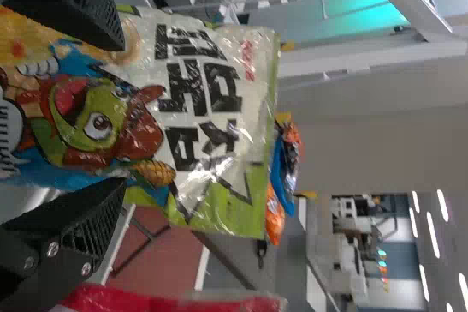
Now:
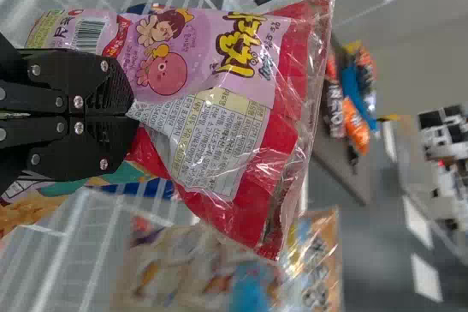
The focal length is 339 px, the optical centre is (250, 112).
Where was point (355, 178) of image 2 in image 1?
[259, 274]
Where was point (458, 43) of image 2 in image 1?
[384, 136]
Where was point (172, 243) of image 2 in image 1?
out of view
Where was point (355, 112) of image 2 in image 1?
[274, 195]
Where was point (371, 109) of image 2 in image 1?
[291, 190]
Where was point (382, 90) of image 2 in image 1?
[305, 167]
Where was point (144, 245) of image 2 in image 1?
out of view
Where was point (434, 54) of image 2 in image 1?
[360, 142]
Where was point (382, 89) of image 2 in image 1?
[305, 166]
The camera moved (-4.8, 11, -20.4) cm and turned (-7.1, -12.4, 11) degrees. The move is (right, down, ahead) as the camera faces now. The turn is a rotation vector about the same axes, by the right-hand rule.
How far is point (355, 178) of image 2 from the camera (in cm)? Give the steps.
In image 1: (259, 274)
Lens distortion: small
Without the rotation = (259, 274) rotated by (7.1, 12.4, -11) degrees = (358, 219)
Shift in y = 219 - 178 = 41 px
Pixels from centre = 219 - 112 = 107 px
Depth = (focal length × move down - pixels from centre × move ahead) / shift = (339 × 11 - 107 × (-20.4)) / 41 = (3729 - (-2182.8)) / 41 = 5911.8 / 41 = 144.2 cm
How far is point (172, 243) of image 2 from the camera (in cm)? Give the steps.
In image 1: out of view, so can't triangulate
Depth ≈ 26.9 cm
